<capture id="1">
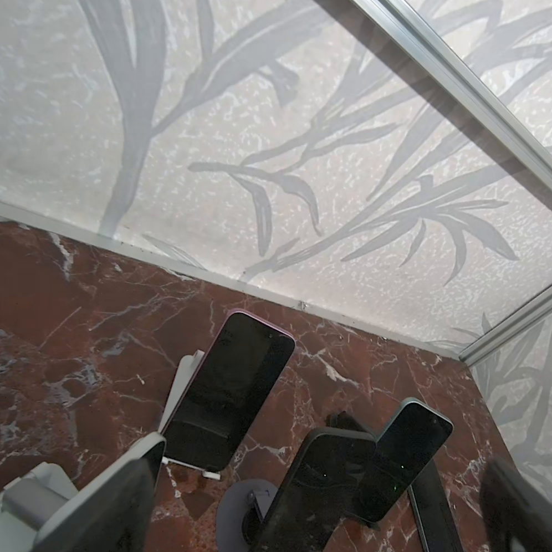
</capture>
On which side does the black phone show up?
Right
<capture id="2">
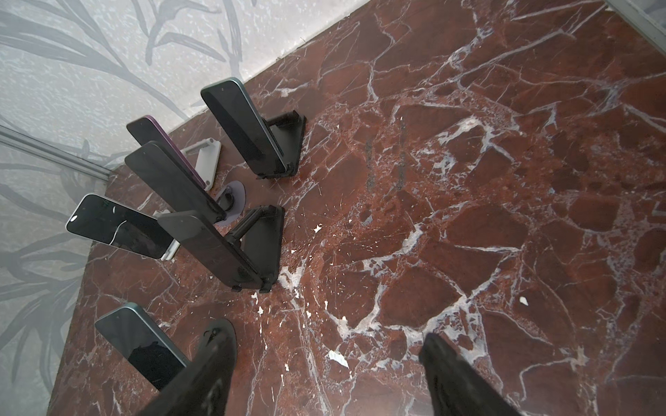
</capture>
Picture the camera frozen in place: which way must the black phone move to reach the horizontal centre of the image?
Right
